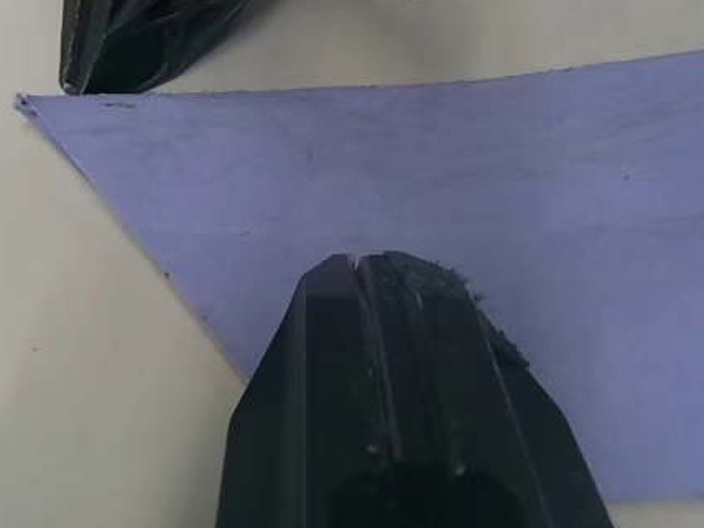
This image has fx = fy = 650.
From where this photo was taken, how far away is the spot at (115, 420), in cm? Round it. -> Maybe 9 cm.
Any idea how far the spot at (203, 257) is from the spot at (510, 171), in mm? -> Best guess: 52 mm.
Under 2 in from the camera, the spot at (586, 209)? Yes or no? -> No.
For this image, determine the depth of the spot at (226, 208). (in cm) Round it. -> Its depth is about 11 cm.
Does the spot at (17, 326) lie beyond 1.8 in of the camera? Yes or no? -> Yes.
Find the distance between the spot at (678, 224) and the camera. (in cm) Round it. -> It's 10 cm away.
